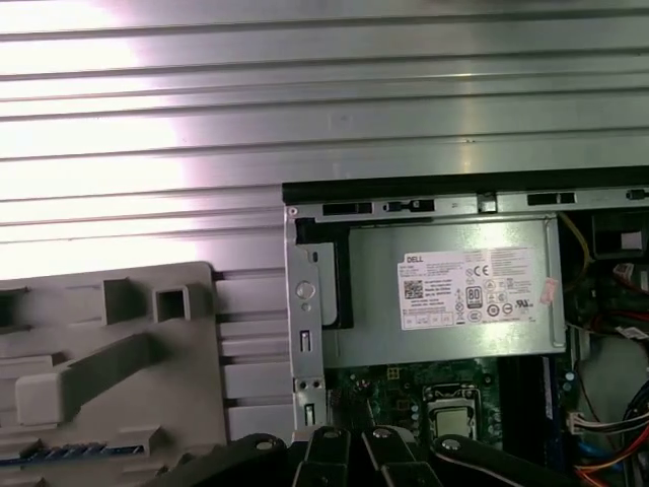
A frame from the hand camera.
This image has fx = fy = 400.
range to the grey parts fixture at (113, 346): 308mm
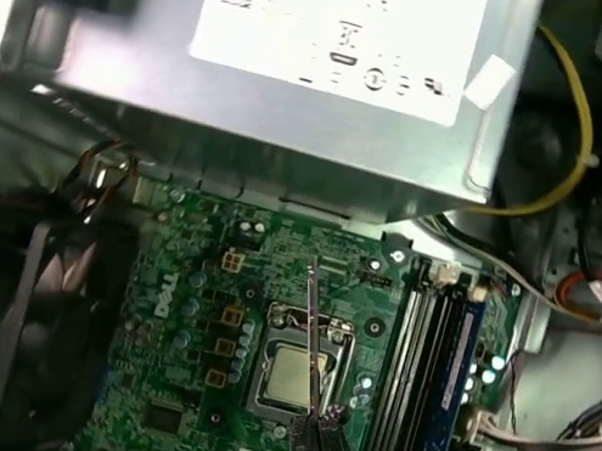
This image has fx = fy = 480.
range to the processor socket at (299, 377): 270mm
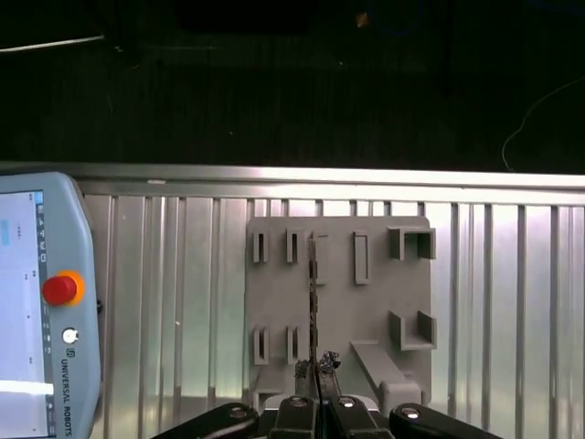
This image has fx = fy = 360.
range to the teach pendant at (41, 303): 379mm
